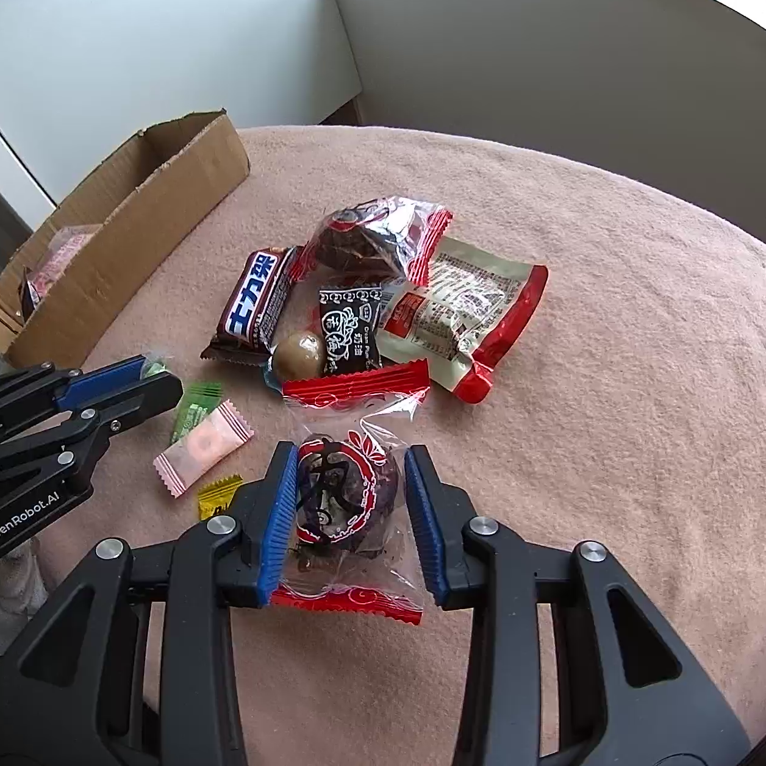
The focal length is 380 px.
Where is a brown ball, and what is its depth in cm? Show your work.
Position in the image: (299, 354)
Edges: (272, 359), (325, 352)
Size in the image = sqrt((325 - 272)^2 + (359 - 352)^2) = 53 px
Actual size ≈ 2.4 cm
Distance from the camera = focal length * actual size / size in the image = 380 * 2.4 / 53 = 17.2 cm
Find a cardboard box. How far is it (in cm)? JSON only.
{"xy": [157, 186], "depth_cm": 21.8}
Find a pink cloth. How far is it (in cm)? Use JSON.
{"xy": [655, 417], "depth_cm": 12.0}
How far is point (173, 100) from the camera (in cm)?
36.5
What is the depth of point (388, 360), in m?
0.17
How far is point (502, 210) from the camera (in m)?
0.20
